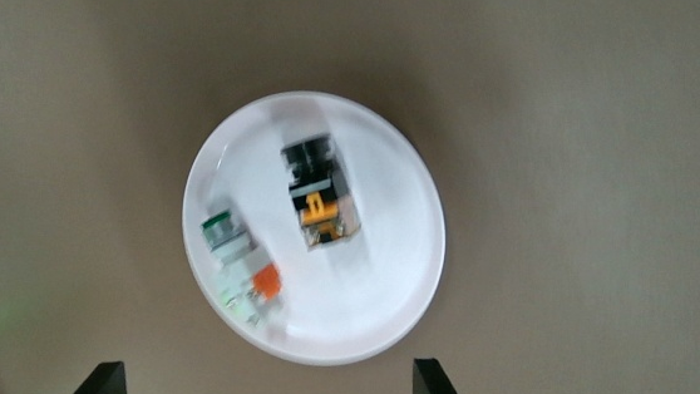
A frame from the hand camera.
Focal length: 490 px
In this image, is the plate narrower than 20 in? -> yes
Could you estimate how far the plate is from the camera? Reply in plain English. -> The depth is 13.0 in.
